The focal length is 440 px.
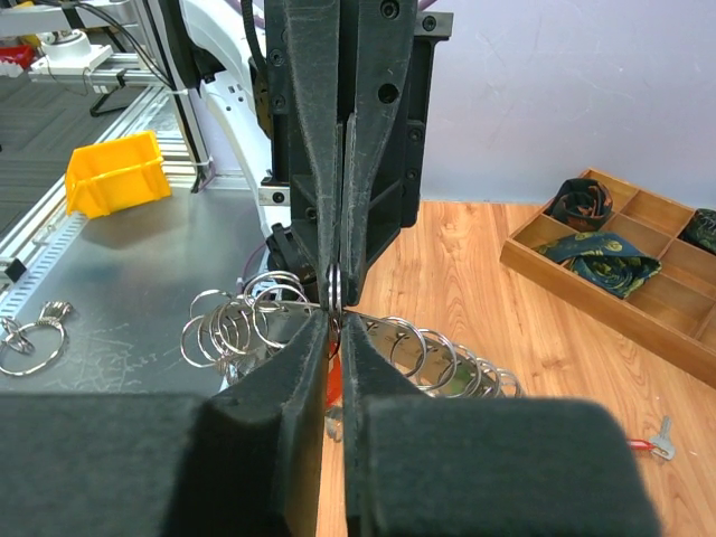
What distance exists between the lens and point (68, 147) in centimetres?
251.0

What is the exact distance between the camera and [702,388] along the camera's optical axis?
520 mm

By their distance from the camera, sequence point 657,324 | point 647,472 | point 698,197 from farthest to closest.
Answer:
point 698,197 → point 657,324 → point 647,472

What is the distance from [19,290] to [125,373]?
0.261 meters

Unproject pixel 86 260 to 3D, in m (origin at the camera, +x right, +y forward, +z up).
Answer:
(-0.437, 0.703, 0.009)

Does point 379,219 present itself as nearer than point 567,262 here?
Yes

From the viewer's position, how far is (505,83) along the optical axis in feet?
2.243

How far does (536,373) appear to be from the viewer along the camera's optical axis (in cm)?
54.2

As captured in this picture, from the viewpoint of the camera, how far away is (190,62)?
48.2 centimetres

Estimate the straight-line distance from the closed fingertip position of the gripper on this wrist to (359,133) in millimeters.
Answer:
68

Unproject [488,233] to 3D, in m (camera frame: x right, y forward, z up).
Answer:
(0.221, 0.719, 0.053)

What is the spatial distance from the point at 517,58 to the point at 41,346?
0.797 meters

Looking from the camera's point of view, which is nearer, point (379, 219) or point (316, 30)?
point (316, 30)

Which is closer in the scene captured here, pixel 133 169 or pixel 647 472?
pixel 647 472

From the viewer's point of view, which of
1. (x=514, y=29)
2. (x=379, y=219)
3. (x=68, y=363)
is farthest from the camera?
(x=514, y=29)

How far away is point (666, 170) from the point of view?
76.3cm

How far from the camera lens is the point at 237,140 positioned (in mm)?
496

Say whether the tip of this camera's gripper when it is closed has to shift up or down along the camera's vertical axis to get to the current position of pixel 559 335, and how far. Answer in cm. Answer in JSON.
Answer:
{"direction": "down", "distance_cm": 7.3}

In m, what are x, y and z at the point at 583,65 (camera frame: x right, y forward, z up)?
(0.346, 0.652, 0.303)

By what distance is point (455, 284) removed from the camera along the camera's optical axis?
64.6 centimetres

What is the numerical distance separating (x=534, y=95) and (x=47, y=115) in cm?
319.1

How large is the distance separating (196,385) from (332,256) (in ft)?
1.535

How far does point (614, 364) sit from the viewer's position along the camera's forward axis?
54.6 cm

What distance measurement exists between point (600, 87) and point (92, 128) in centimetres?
287.9

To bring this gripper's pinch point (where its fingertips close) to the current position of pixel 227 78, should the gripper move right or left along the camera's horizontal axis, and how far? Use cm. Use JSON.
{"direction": "left", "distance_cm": 13.9}

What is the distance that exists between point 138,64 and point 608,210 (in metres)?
1.206

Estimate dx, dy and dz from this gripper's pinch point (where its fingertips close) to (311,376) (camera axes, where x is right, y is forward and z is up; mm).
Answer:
(-2, -60, -3)
